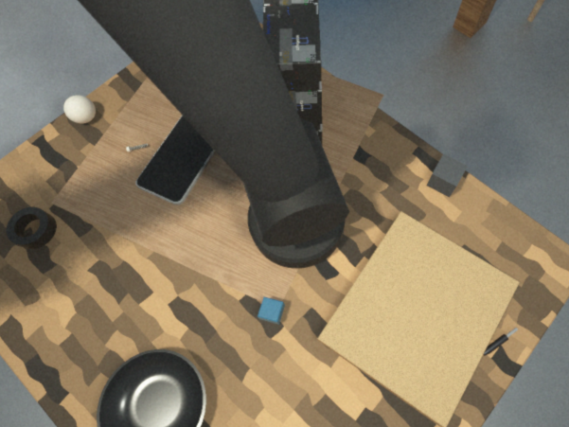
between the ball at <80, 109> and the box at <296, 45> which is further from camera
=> The ball.
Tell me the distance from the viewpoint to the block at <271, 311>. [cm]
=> 50.2 centimeters.
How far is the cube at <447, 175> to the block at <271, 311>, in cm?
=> 28.5 centimeters.
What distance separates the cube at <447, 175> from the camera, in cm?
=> 53.5 centimeters.
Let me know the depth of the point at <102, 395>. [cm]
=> 48.8 centimeters.
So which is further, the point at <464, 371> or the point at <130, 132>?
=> The point at <130, 132>.
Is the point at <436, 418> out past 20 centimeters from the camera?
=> Yes.
